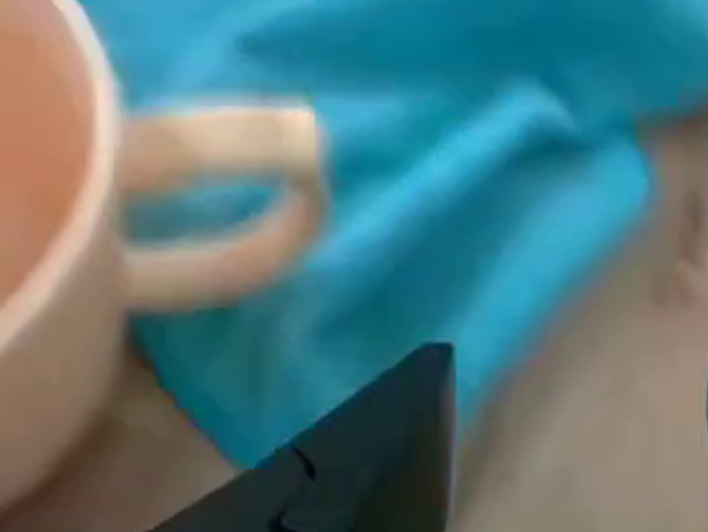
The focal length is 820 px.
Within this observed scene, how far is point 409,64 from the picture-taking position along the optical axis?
22.7cm

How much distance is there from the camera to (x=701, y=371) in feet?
0.739

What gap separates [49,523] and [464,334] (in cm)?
9.8

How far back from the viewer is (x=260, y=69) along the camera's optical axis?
215mm

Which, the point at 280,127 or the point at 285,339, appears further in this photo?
the point at 285,339

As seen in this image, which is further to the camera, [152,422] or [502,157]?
[502,157]

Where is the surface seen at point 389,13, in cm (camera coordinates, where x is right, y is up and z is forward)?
(1.0, 6.8, 22.1)

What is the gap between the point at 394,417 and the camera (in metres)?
0.085

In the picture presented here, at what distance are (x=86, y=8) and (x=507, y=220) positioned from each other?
124 millimetres

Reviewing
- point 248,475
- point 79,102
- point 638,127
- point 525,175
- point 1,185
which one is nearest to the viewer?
point 248,475

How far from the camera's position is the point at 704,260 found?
0.792ft

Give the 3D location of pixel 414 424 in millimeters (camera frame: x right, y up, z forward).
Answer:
(6, -16, 84)

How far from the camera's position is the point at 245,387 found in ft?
0.624

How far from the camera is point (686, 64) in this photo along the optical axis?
24.2 centimetres

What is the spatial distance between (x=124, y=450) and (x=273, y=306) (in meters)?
0.044

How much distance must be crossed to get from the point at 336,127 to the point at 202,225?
0.042m

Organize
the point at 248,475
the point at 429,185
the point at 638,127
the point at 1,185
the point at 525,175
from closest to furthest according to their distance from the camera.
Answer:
the point at 248,475 < the point at 1,185 < the point at 429,185 < the point at 525,175 < the point at 638,127

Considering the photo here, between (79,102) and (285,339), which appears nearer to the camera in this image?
(79,102)

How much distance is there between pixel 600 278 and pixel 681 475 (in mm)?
60

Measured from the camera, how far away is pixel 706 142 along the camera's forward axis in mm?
261

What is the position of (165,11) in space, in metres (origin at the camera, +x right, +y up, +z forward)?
(-0.050, 0.069, 0.233)

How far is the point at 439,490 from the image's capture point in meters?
0.096

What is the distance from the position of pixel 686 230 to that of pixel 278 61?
13.3cm
